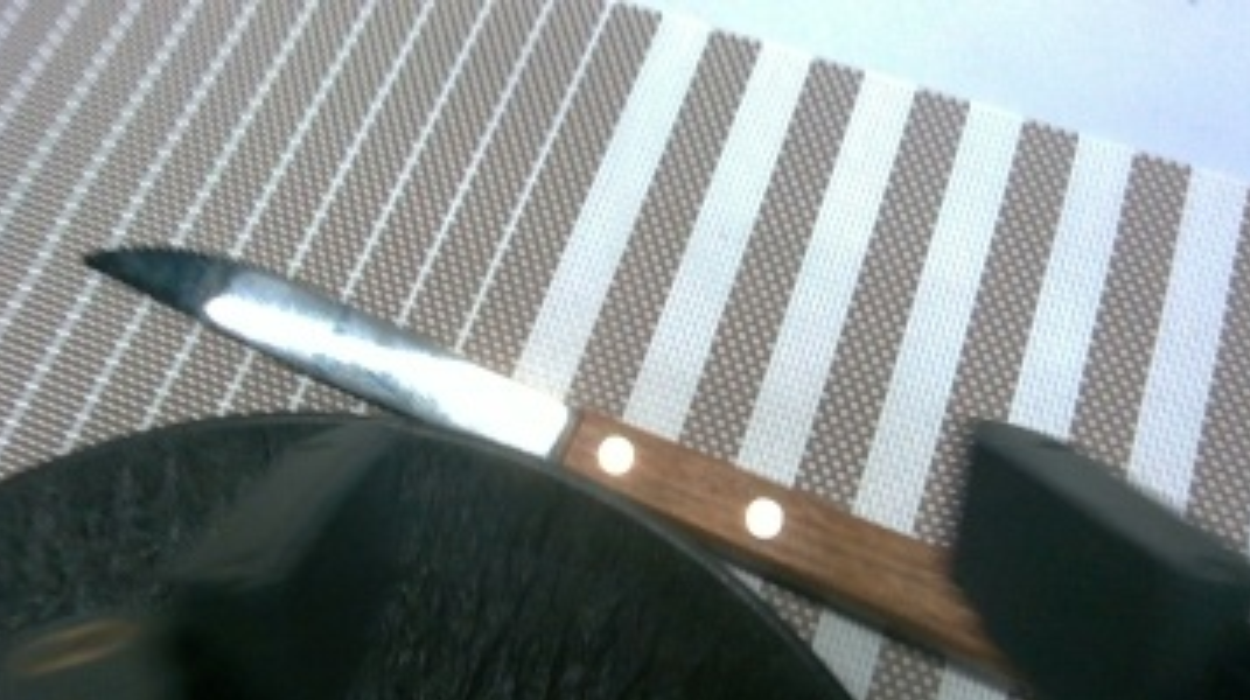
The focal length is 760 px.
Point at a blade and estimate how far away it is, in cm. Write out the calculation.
Location: (278, 316)
Edge pixels: (312, 376), (343, 306)
Apparent size = √((343 - 312)² + (376 - 306)²) = 77 px
True size ≈ 1.5 cm
Depth = focal length · true size / apparent size = 760 · 1.5 / 77 = 14.8 cm
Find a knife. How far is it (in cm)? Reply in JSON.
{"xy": [800, 540], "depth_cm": 12.6}
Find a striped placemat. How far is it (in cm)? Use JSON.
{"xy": [779, 253], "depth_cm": 15.1}
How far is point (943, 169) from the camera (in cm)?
15.5
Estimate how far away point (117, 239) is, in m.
0.156
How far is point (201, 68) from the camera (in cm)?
16.6
